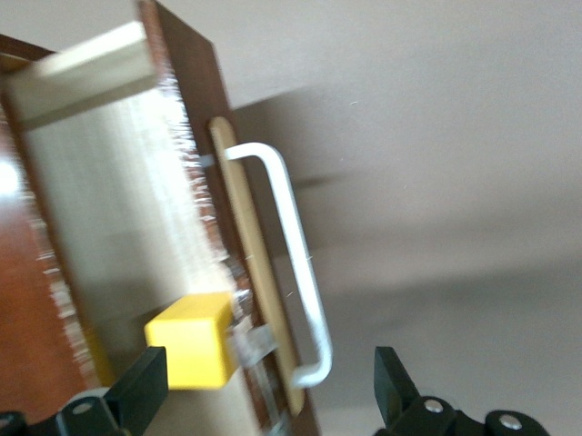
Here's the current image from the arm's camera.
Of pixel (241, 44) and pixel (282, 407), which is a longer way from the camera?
pixel (241, 44)

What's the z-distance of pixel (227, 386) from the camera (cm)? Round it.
25

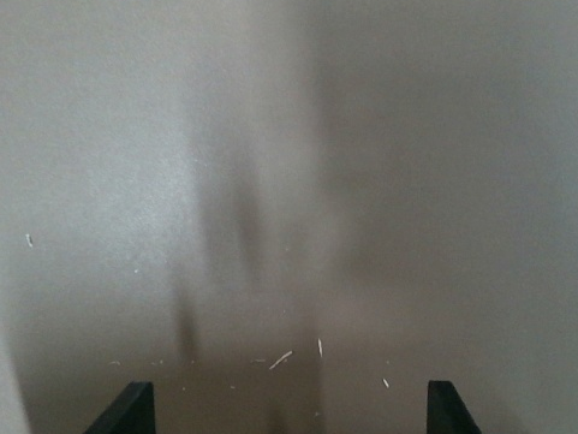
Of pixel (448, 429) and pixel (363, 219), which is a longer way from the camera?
pixel (363, 219)

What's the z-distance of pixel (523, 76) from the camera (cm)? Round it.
25

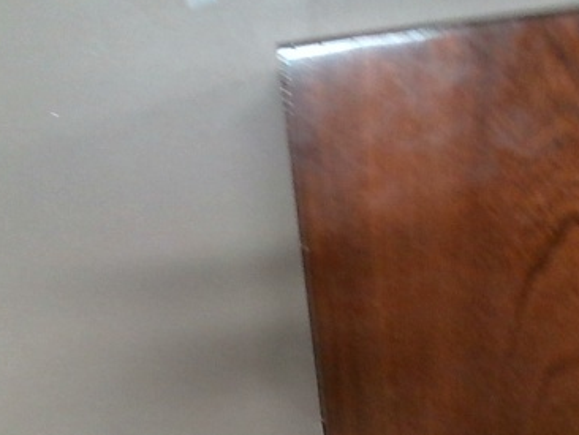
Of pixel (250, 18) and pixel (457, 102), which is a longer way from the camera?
pixel (250, 18)

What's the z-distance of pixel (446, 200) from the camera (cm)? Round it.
35

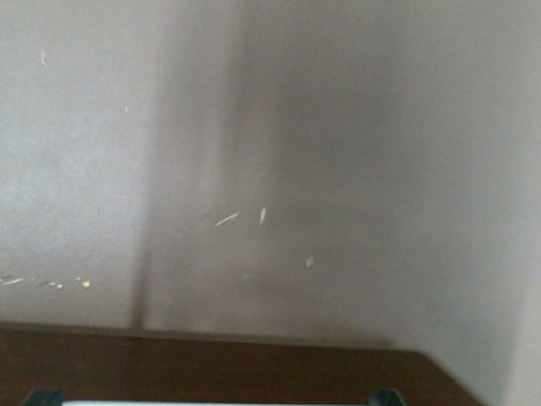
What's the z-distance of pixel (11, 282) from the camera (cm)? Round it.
32

